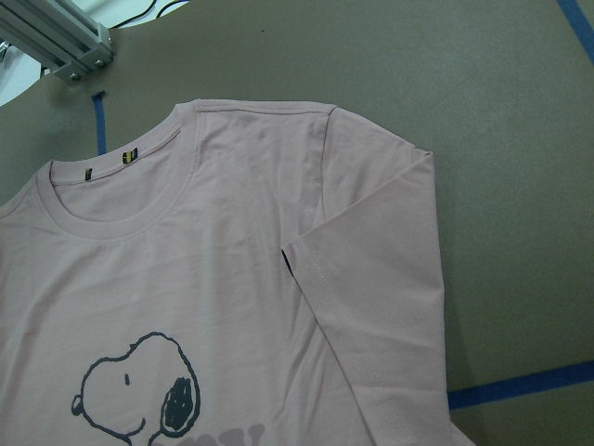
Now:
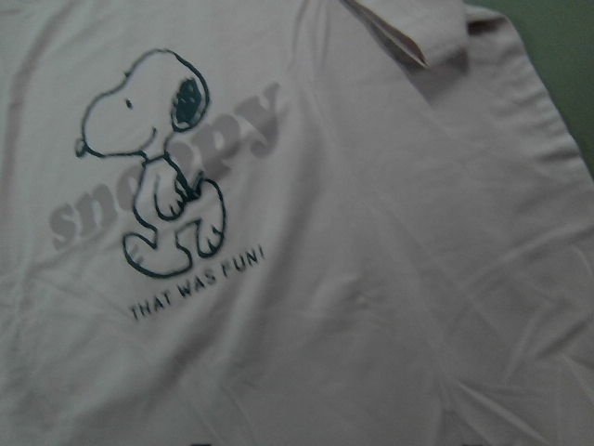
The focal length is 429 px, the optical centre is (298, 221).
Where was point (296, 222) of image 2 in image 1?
out of view
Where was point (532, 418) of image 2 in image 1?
out of view
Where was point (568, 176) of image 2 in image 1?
out of view
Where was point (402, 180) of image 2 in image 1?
out of view
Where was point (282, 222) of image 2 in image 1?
out of view
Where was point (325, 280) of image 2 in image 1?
out of view
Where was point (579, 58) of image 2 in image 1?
out of view
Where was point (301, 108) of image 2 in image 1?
out of view
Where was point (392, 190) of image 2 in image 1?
out of view
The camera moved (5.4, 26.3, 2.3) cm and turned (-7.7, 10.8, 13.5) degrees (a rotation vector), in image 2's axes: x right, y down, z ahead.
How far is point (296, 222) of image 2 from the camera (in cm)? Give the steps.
In image 1: out of view, so can't triangulate
Estimated depth ≈ 24.2 cm
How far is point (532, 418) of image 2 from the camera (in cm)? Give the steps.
In image 1: out of view, so can't triangulate
Estimated depth ≈ 21.0 cm
